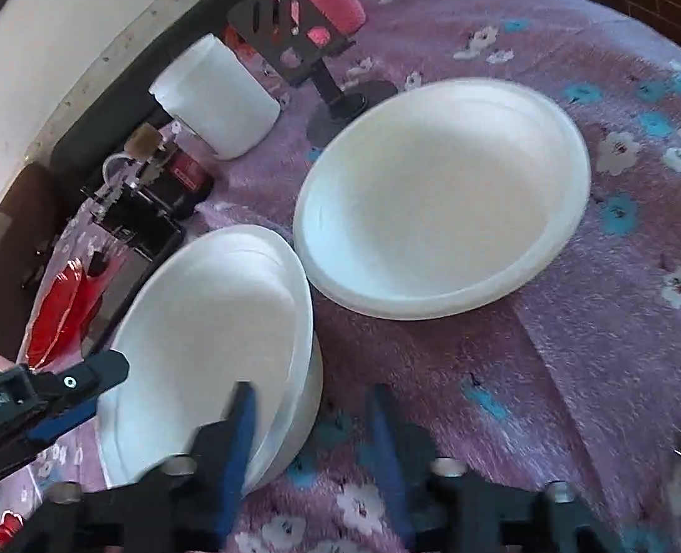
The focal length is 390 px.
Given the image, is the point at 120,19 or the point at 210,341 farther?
the point at 120,19

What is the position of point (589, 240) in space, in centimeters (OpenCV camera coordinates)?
(11.2, -1.7, 14.6)

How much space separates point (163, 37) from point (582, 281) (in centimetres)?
153.2

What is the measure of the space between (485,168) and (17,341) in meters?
1.598

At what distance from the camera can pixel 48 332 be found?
0.418m

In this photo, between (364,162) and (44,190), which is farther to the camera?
(44,190)

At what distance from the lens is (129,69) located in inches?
47.28

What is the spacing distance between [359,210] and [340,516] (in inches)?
5.65

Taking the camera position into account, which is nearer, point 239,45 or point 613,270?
point 613,270

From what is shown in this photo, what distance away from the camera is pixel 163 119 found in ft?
4.201

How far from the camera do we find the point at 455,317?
0.162 m

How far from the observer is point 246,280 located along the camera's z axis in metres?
0.196

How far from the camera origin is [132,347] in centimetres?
19.7

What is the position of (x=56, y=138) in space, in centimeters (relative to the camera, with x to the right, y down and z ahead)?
(-134.5, -69.4, 139.8)

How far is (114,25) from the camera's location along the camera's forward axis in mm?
1139

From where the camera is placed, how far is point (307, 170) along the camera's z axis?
27.6 cm

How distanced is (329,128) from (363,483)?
0.831 ft

